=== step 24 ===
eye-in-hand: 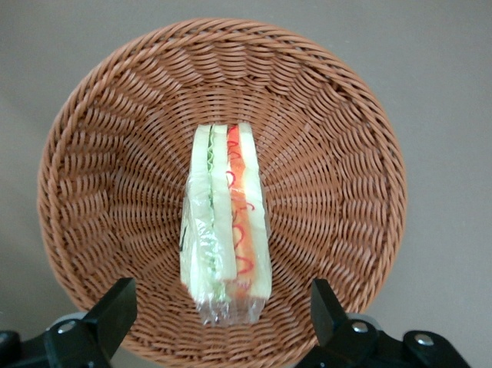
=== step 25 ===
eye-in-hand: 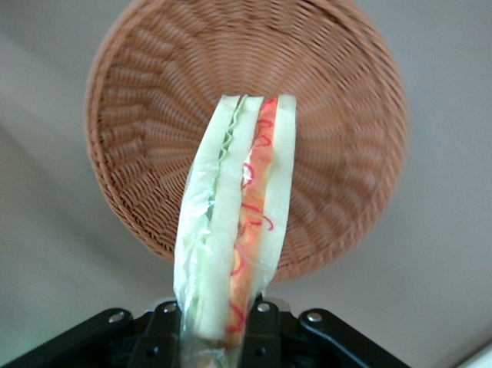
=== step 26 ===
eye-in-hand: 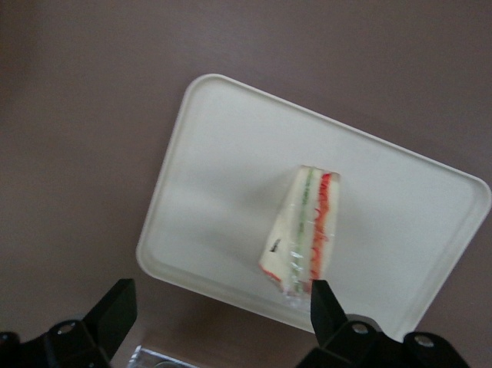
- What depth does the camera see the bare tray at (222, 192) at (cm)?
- 36.5 cm
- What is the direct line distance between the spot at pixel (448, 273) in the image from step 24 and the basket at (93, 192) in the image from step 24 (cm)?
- 35.9 cm
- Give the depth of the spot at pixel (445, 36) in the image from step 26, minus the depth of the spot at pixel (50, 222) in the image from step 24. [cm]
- 7.9 cm
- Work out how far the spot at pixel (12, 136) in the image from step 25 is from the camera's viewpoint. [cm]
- 36.3 cm
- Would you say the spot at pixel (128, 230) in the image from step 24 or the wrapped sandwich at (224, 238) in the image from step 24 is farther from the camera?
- The spot at pixel (128, 230) in the image from step 24
